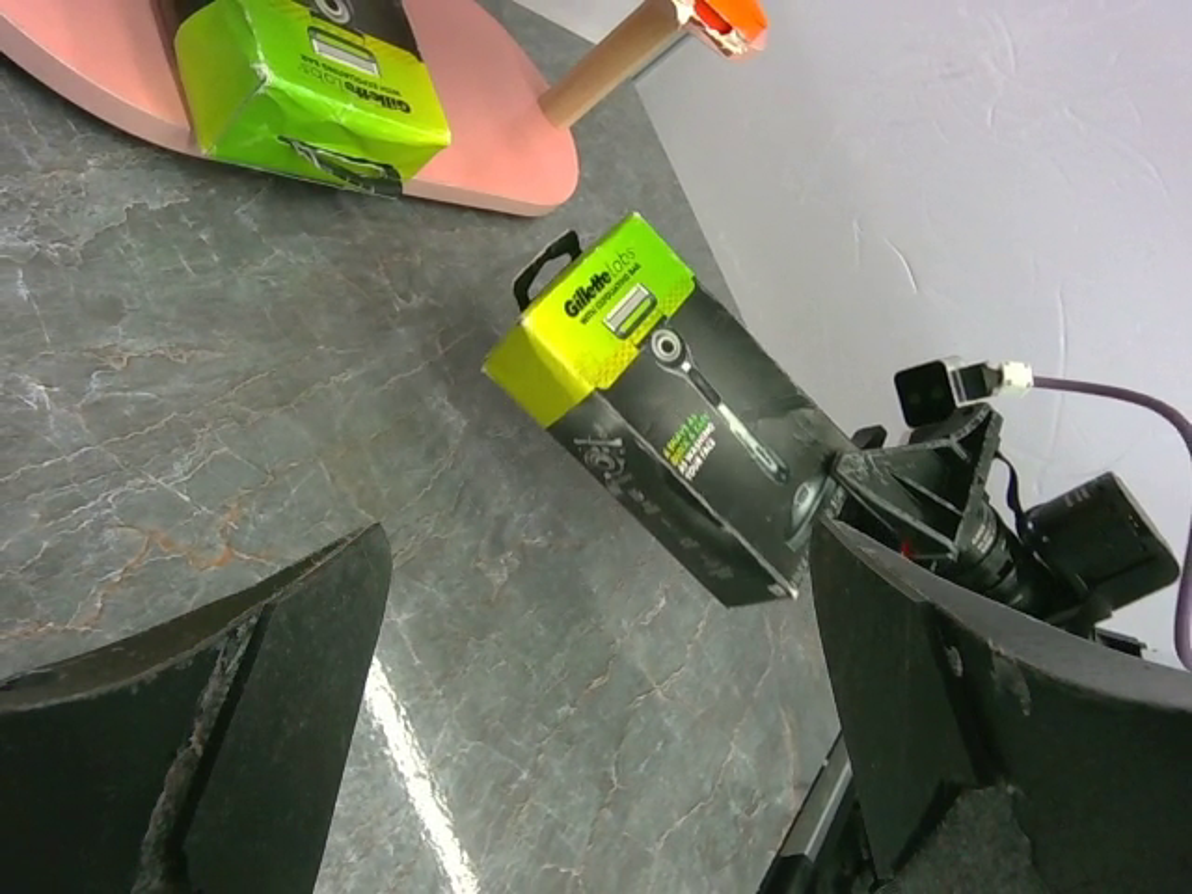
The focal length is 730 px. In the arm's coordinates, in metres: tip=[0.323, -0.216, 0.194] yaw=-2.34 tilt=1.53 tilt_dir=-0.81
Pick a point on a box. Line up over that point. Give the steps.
Box: at (626, 362)
Going straight down, the gripper lands at: (212, 721)
Gap right in the picture ≈ 0.092 m
Gap up in the picture ≈ 0.157 m
Picture right, in the arm's axes = (cos(yaw), sin(yaw)) = (cos(-2.34), sin(-2.34)) = (-0.696, -0.718)
Picture up, in the arm's axes = (-sin(yaw), cos(yaw)) = (0.718, -0.696)
Move = gap right × picture right + gap up × picture up = 0.092 × (-0.696, -0.718) + 0.157 × (0.718, -0.696) = (0.049, -0.175) m
Goal = tip + move = (0.323, -0.216) + (0.049, -0.175) = (0.372, -0.391) m
Length of the move = √(0.049² + (-0.175)²) = 0.182 m
Lined up already (within 0.02 m)? 0.182 ≥ 0.02, so no
